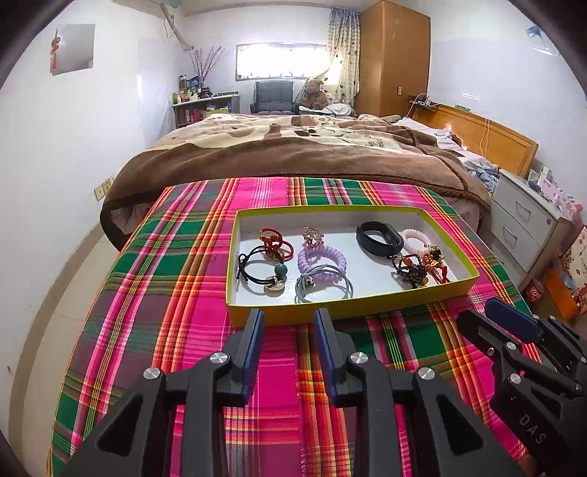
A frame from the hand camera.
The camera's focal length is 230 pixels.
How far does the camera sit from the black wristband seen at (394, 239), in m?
It's roughly 0.267m from the lens.
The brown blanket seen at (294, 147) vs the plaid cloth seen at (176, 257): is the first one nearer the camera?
No
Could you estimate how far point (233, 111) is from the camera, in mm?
Roughly 2175mm.
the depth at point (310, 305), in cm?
That's 17.4cm.
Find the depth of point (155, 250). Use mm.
Maybe 266mm.
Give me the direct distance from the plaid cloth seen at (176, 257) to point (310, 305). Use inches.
Approximately 7.2in.
